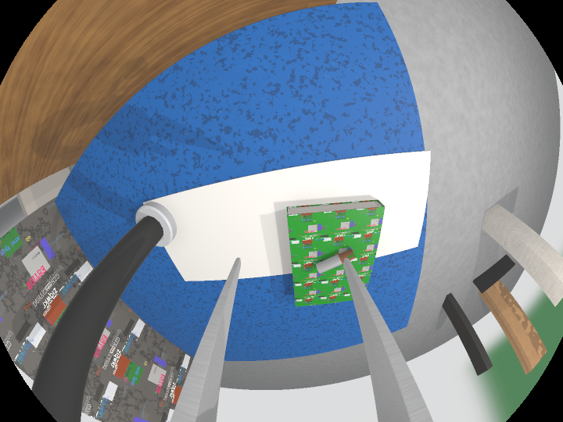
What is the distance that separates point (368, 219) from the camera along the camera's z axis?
27.6 centimetres

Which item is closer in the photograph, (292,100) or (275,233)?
(292,100)

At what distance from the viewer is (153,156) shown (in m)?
0.263

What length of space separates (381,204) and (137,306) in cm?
78.5

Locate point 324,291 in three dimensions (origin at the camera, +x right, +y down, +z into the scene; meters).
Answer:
(0.084, 0.158, 0.350)

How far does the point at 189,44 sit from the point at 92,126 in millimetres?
365

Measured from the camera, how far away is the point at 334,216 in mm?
274

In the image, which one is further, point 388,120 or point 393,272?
point 393,272

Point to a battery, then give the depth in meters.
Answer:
(335,261), 0.294 meters

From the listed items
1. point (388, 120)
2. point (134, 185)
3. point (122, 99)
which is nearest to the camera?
point (388, 120)

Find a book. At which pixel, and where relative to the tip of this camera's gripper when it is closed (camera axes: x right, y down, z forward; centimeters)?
(328, 241), offset (6.5, 1.0, 15.8)

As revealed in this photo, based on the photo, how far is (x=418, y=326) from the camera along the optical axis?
170.1 centimetres

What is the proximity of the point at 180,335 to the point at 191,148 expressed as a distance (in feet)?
2.251

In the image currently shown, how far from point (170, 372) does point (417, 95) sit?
5.657 feet

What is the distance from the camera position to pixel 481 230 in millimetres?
1040

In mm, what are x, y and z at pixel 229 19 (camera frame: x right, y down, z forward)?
(-104, -383, 235)

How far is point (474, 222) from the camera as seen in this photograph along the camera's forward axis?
1004mm

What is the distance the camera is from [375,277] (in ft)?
1.239

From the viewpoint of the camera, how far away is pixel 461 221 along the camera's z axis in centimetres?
100.1
